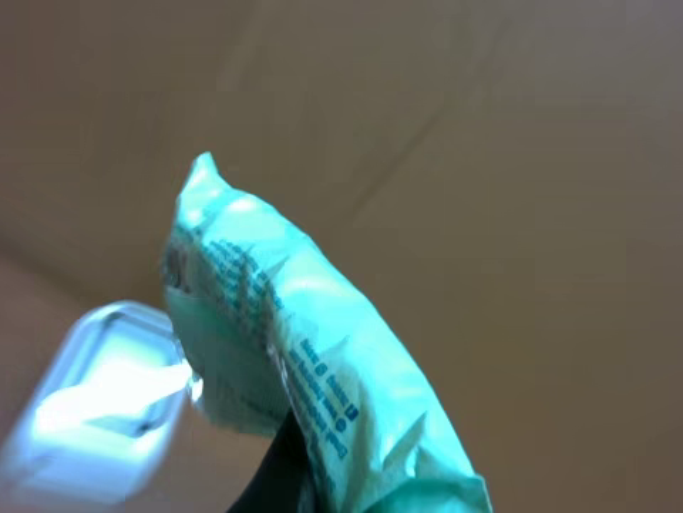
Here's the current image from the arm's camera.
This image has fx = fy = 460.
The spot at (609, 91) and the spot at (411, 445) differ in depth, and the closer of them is the spot at (411, 445).
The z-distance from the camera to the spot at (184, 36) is 33 cm.
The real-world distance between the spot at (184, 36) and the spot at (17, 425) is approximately 32 cm.
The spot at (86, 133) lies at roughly 38 cm from the camera.
